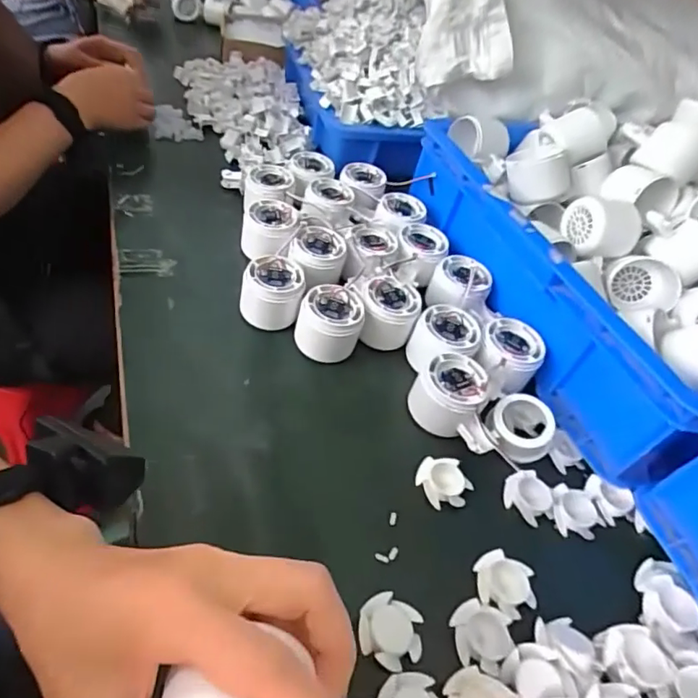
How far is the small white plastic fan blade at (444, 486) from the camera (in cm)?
42.4
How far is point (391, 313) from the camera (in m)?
0.50
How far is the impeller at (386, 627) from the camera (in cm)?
34.4
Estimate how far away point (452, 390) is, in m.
0.44
